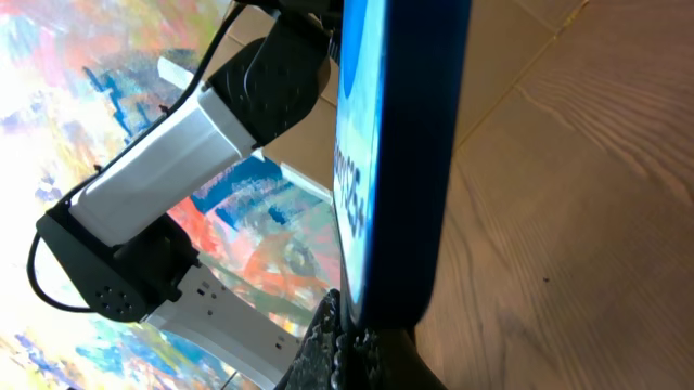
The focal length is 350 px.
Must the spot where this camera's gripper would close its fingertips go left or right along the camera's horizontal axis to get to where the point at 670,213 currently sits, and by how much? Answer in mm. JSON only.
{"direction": "right", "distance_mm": 302}

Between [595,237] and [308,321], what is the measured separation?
95.9 cm

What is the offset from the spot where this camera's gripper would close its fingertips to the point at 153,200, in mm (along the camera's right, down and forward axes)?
(-155, -29, 191)

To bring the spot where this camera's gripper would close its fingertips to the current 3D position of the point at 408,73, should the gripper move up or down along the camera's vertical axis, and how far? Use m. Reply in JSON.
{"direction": "up", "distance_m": 0.051}

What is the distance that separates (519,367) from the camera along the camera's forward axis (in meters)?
0.37

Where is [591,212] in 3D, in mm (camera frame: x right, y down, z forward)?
(284, 22, 399)

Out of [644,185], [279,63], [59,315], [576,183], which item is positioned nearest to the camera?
[279,63]

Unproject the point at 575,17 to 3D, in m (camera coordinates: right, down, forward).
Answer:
(0.453, -0.344, 0.682)

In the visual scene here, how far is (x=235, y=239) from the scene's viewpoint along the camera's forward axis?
1.05 m

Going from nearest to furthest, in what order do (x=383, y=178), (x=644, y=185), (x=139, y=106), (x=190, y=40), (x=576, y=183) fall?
(x=383, y=178) < (x=644, y=185) < (x=576, y=183) < (x=190, y=40) < (x=139, y=106)

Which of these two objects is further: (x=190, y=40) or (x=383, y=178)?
(x=190, y=40)

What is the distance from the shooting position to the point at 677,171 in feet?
1.11

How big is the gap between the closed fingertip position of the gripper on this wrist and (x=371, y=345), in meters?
0.03

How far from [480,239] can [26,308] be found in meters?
1.48

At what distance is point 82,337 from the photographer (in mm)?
1238

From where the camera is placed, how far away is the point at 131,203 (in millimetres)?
286

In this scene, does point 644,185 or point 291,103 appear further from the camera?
point 644,185

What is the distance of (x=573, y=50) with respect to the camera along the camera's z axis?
61.9 centimetres

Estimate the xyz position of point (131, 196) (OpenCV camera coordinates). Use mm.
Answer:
(-172, 3, 283)

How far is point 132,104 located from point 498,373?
3.094ft

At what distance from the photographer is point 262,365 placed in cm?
38.8

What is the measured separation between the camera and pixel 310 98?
238 mm

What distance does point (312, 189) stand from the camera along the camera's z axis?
946mm

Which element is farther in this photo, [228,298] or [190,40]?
[190,40]

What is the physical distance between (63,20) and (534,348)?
1096mm

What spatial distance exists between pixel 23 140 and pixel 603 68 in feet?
4.25

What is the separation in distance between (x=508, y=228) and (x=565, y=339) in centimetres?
19.6
